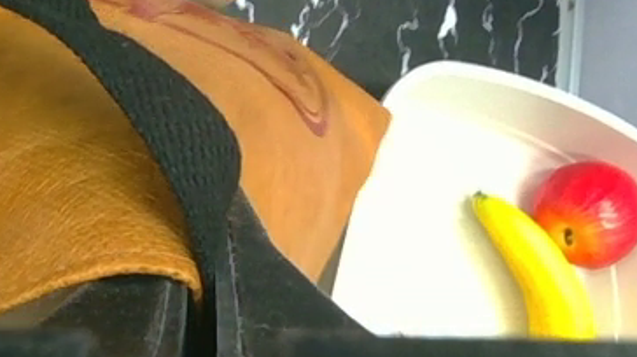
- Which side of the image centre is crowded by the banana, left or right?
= right
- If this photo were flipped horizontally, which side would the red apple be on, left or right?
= left
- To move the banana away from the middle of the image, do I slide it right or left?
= right
